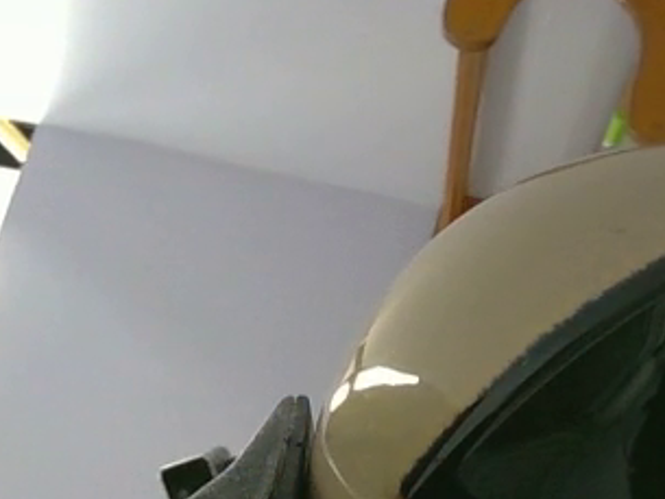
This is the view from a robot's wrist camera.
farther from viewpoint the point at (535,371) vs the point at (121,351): the point at (121,351)
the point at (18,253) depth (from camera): 113.3 centimetres
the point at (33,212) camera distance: 115.0 centimetres
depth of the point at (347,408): 10.7 centimetres
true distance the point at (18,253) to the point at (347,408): 110.3 centimetres
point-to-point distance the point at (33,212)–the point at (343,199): 40.5 centimetres
